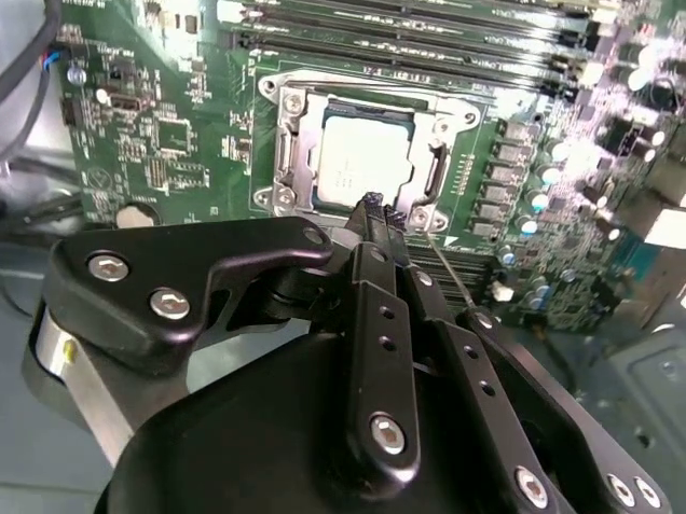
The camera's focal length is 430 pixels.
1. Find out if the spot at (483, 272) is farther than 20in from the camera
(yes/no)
no
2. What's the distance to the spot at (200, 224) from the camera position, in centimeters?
9.3cm
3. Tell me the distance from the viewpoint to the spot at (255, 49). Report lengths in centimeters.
18.4cm
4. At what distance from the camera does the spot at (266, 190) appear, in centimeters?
22.0cm
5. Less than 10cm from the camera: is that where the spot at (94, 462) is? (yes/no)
no
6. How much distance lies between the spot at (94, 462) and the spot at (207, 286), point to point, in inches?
5.0in
